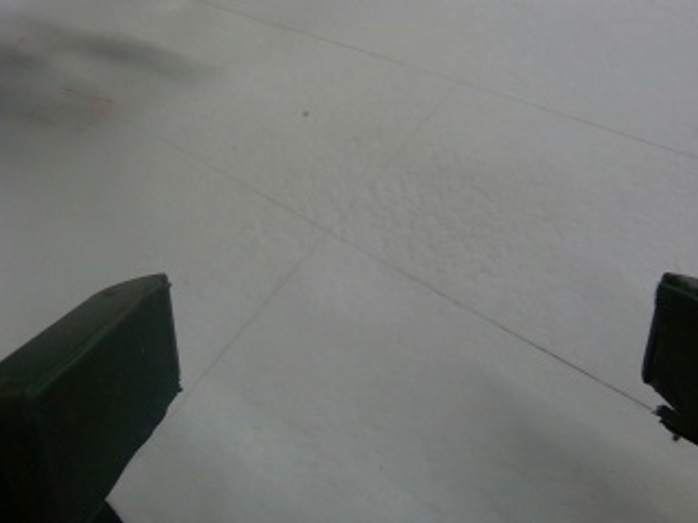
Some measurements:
- How far does point (x=282, y=29) lie from the point of view of this shot?
Options: 255 millimetres | 889 millimetres | 476 millimetres
- 255 millimetres
- Give me the depth of point (x=391, y=221).
Options: 176 millimetres | 118 millimetres
- 176 millimetres
- Depth reading at point (x=474, y=284)?
Options: 84 millimetres | 156 millimetres | 45 millimetres
- 156 millimetres
- How much more distant from the viewpoint is point (x=662, y=116) than point (x=679, y=227)? A rough figure will do.
- 25 millimetres
- i need the depth for point (x=369, y=308)
Options: 159 millimetres | 97 millimetres
- 159 millimetres
- Give me the range from the camera to point (x=413, y=314).
Options: 89 millimetres | 155 millimetres
- 155 millimetres
- Length of the straight line joining point (x=679, y=227) and point (x=474, y=284)?
Options: 71 millimetres | 146 millimetres | 35 millimetres
- 71 millimetres
- How far apart are point (x=369, y=308) and point (x=662, y=116) in real space, point to point?
Options: 70 millimetres | 136 millimetres
- 136 millimetres
